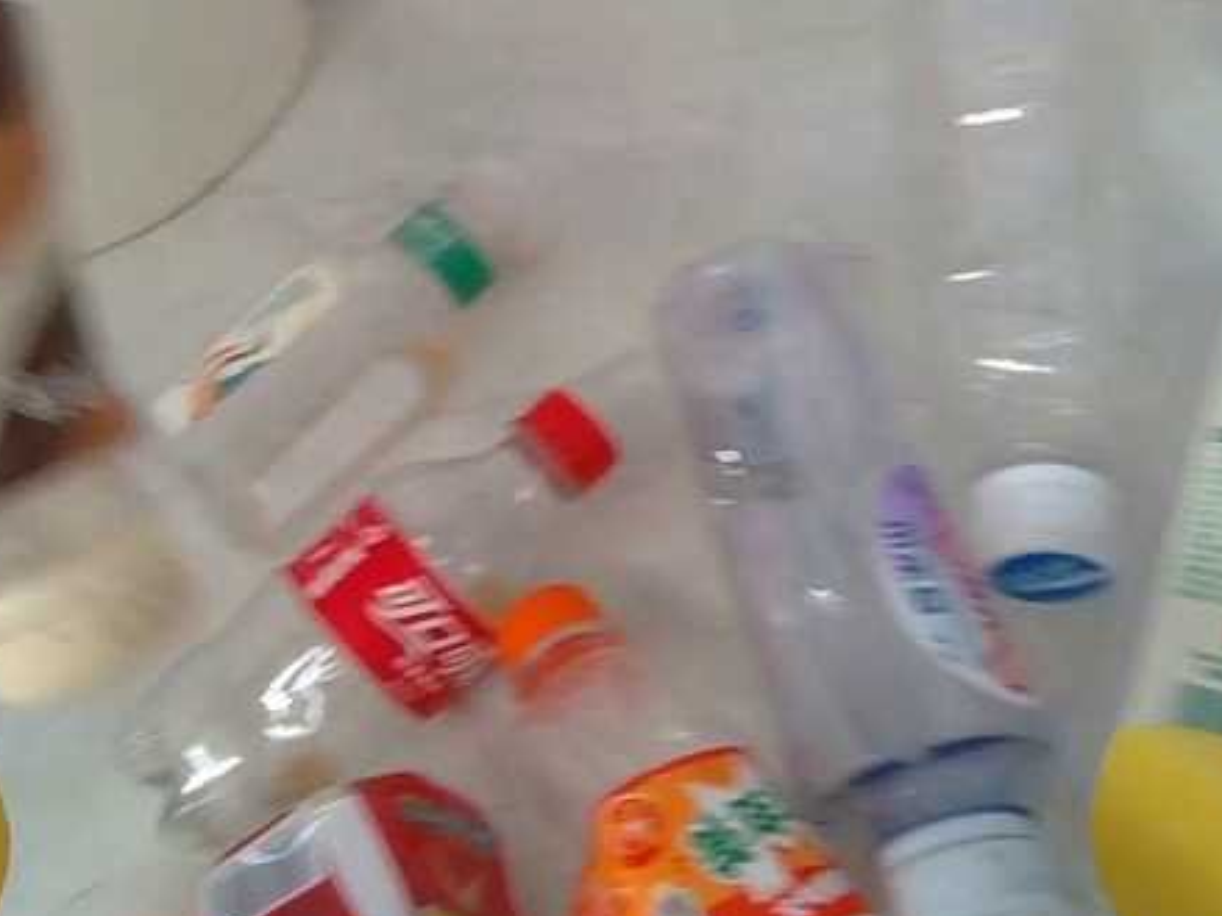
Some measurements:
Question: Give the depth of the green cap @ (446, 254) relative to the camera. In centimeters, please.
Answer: Somewhere near 38.4 centimeters.

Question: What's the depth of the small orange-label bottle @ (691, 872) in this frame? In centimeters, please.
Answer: About 20.8 centimeters from the camera.

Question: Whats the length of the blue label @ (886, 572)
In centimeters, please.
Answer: Around 5.0 centimeters long.

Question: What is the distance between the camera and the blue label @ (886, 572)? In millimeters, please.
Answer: About 233 millimeters.

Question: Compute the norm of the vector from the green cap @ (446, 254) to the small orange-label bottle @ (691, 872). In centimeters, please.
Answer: About 23.1 centimeters apart.

